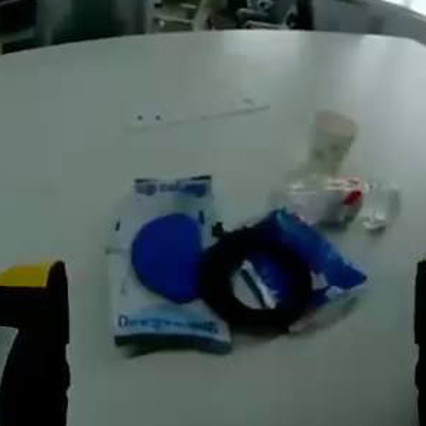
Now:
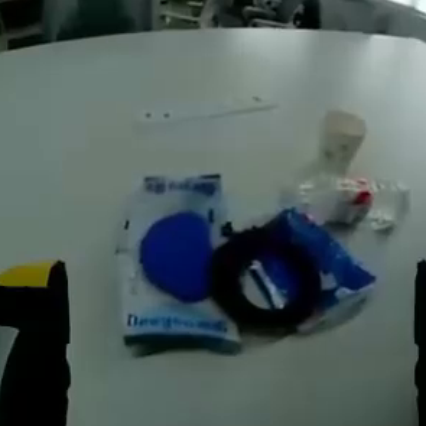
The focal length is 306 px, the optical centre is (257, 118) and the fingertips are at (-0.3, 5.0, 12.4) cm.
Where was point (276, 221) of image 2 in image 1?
[266, 222]
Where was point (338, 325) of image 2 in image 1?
[330, 325]
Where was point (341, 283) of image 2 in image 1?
[332, 283]
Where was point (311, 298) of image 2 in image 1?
[302, 298]
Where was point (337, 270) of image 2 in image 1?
[328, 270]
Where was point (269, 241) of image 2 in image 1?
[259, 242]
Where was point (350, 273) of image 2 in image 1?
[341, 273]
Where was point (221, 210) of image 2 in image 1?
[212, 211]
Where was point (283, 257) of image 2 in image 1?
[274, 258]
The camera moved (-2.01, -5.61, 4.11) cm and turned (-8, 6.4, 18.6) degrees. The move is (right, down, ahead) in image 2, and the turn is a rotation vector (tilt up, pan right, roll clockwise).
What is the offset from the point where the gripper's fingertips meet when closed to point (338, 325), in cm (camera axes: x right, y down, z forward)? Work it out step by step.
In image 1: (330, 325)
Lens distortion: too large to triangulate
Estimated depth ≈ 24.2 cm
Right of the camera ≈ 8.0 cm
Down from the camera ≈ 20.3 cm
Offset = (right, down, depth) − fingertips = (8.0, 20.3, 24.2) − (-0.3, 5.0, 12.4) = (8.3, 15.3, 11.8) cm
Is that point where the fingertips would close? no
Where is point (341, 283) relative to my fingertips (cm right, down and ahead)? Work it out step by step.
In image 1: (332, 283)
Lens distortion: too large to triangulate
Estimated depth ≈ 26.8 cm
Right of the camera ≈ 8.5 cm
Down from the camera ≈ 16.7 cm
Offset = (right, down, depth) − fingertips = (8.5, 16.7, 26.8) − (-0.3, 5.0, 12.4) = (8.8, 11.7, 14.4) cm
Is that point where the fingertips would close? no
